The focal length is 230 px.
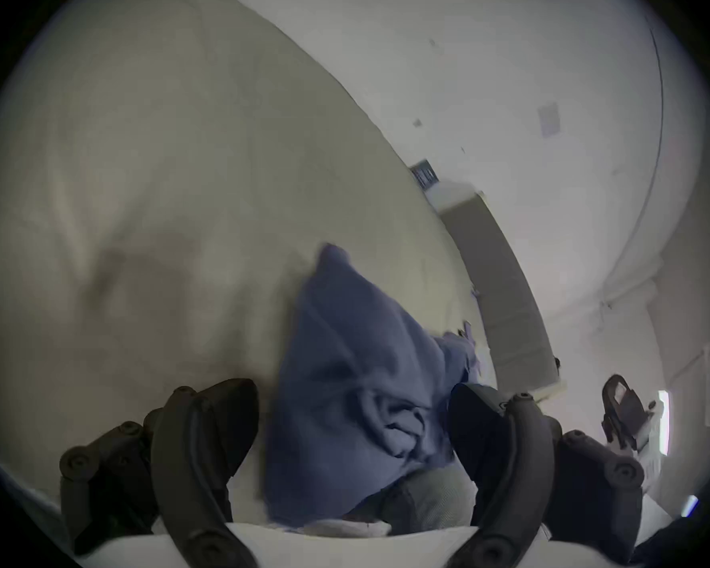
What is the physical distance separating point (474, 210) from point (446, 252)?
1.924ft

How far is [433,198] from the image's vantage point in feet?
4.342

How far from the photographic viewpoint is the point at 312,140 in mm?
247

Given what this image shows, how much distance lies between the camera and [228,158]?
12.9 cm

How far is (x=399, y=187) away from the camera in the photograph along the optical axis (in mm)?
604

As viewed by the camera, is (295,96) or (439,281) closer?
(295,96)

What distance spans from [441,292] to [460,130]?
0.986 meters

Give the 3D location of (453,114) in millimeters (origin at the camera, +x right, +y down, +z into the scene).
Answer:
(491, -850, 858)

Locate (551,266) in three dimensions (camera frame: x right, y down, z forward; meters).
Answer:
(2.312, -0.215, 2.008)

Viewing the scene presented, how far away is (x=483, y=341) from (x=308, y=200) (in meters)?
0.865

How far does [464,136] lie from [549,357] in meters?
1.148

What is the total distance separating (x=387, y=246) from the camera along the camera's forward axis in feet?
1.064

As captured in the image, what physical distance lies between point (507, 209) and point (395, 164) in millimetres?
1162

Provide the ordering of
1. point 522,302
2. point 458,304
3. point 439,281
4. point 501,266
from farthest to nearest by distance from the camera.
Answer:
point 501,266
point 522,302
point 458,304
point 439,281

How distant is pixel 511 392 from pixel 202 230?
104.6 cm

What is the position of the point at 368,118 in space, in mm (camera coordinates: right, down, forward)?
(64, -782, 886)

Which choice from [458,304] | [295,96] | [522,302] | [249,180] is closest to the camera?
[249,180]

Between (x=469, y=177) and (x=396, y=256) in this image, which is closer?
(x=396, y=256)

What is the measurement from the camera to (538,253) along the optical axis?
1.809 meters

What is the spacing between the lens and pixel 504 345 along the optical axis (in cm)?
80.2

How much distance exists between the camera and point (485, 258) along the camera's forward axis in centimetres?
101.7

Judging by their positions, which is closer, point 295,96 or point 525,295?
point 295,96

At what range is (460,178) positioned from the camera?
1.195m
